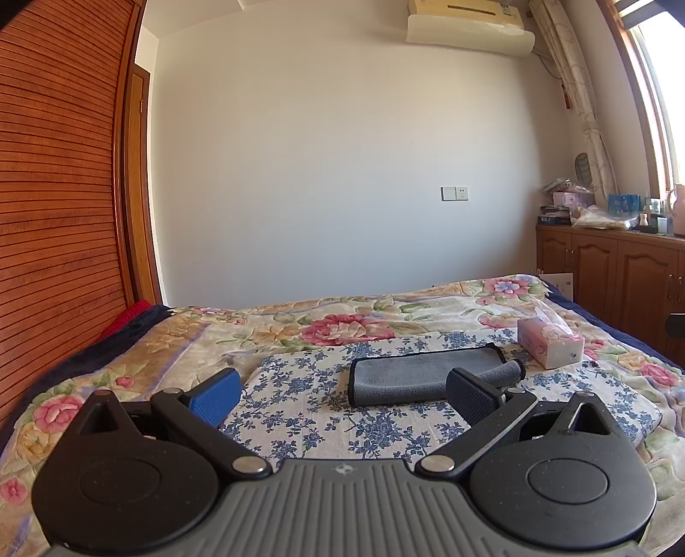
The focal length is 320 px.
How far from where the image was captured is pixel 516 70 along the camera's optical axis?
154.3 centimetres

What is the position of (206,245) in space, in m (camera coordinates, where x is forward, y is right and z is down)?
(1.839, -0.871, -0.319)

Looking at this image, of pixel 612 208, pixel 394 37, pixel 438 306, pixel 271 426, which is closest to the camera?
pixel 271 426

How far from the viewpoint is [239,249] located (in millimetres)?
1847

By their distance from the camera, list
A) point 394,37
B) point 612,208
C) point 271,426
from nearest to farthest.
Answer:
point 271,426 < point 612,208 < point 394,37

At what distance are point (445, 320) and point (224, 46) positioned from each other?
7.019 feet

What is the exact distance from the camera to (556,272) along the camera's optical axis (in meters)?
1.63

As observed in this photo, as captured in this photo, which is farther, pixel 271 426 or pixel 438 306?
pixel 438 306

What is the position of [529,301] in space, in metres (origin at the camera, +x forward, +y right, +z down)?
(0.956, 0.623, 0.018)

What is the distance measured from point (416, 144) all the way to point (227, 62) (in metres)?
1.35

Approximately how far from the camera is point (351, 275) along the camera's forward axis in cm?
189.1

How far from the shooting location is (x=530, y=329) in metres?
0.56

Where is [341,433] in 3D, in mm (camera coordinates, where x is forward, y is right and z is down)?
(408, -6, 187)

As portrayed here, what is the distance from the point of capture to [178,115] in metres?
1.63

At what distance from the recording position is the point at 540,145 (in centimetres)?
167.3

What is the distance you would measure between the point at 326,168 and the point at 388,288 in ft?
2.63

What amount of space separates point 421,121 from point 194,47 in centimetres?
164.3

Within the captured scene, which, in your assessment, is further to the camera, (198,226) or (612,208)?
(198,226)

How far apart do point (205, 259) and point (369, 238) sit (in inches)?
40.20

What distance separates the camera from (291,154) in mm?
1718

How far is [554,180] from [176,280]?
2626mm

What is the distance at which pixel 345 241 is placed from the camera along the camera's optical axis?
184.4cm

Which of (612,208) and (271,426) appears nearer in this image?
(271,426)
